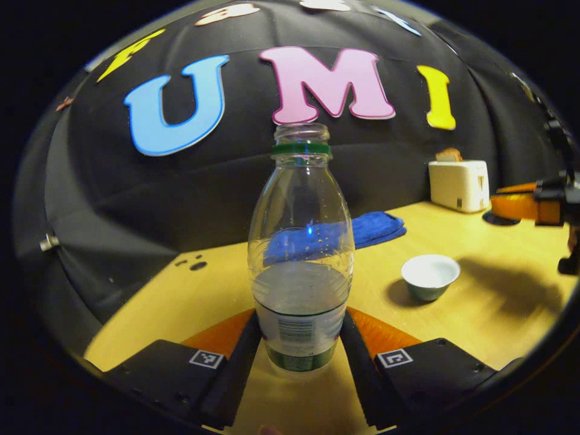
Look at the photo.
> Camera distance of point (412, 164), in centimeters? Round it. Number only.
51
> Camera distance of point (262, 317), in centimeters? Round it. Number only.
10
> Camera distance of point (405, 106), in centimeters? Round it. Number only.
42
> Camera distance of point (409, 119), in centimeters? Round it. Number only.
44
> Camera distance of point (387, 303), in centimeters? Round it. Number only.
23
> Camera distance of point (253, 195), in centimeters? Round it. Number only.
50
